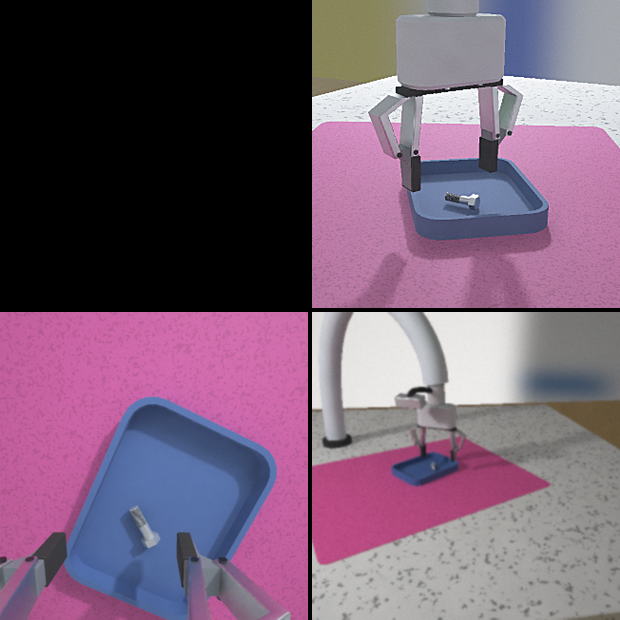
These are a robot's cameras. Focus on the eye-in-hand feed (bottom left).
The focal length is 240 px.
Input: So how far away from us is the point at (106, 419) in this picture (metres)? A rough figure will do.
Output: 0.18 metres
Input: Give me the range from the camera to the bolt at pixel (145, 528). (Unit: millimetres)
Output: 186 millimetres
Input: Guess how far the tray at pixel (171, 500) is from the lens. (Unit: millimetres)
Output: 193 millimetres
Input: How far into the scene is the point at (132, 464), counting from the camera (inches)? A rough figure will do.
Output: 7 inches
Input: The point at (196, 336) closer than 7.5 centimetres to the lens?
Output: nope
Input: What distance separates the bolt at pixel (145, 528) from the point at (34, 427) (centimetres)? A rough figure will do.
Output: 12 centimetres
